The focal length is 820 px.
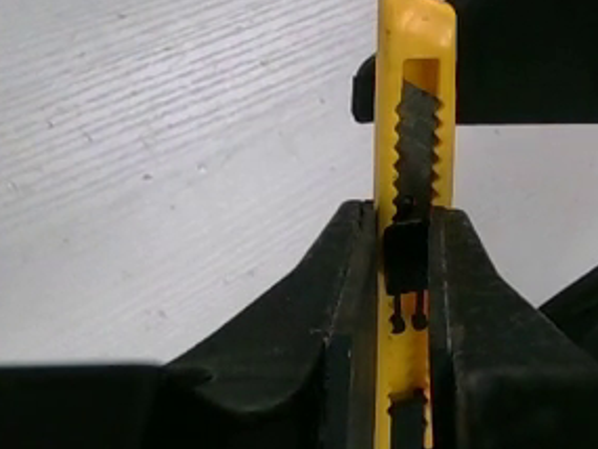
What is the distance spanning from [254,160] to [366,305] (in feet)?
0.769

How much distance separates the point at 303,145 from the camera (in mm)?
334

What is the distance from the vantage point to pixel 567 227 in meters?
0.357

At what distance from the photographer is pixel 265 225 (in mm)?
326

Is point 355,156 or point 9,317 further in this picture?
point 355,156

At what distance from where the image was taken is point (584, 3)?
0.163m

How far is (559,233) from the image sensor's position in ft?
1.165

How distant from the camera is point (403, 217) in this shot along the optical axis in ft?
0.471

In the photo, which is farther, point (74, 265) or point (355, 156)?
point (355, 156)

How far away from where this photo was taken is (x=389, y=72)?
137 mm

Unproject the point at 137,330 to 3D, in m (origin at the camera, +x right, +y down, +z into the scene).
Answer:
(-0.056, 0.037, 0.310)

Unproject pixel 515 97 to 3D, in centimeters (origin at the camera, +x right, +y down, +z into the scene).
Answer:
(4.7, -2.8, 17.3)

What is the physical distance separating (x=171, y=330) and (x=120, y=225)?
42 millimetres

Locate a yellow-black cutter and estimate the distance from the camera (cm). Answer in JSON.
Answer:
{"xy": [412, 105], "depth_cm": 13.9}

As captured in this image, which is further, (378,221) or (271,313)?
(378,221)

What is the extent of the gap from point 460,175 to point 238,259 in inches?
3.96

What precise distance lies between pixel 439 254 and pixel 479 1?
66 millimetres

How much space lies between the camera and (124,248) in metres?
0.313
